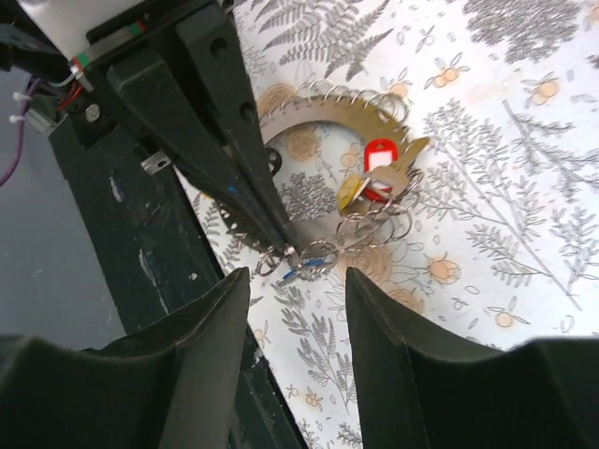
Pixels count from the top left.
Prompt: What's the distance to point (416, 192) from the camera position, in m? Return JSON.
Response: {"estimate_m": 0.259}

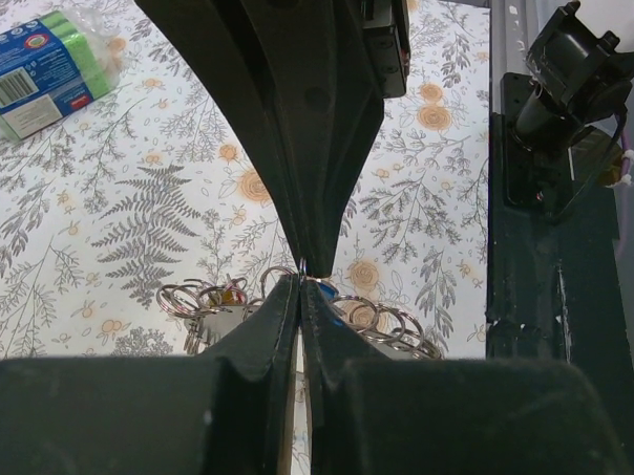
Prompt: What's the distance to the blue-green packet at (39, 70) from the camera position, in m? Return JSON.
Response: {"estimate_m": 0.401}

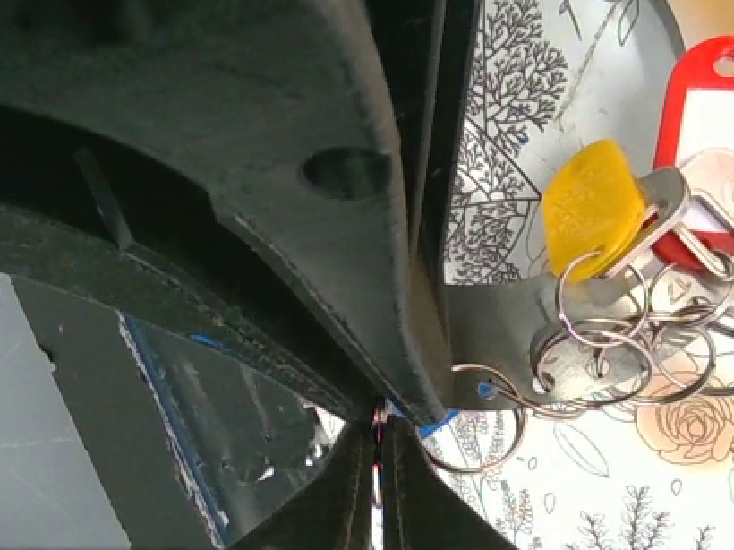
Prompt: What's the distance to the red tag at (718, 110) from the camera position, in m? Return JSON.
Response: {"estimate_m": 0.147}

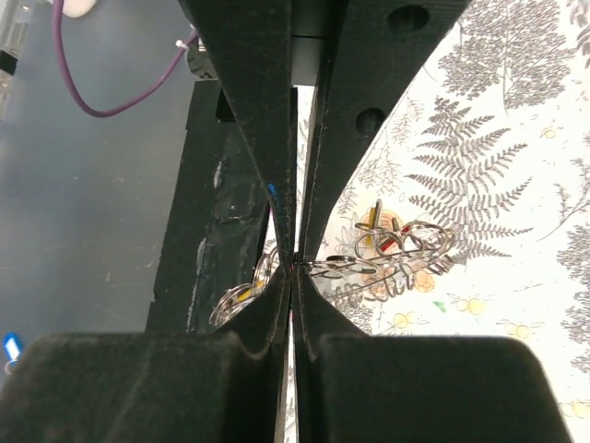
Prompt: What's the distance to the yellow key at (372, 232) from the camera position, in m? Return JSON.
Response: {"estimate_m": 0.333}

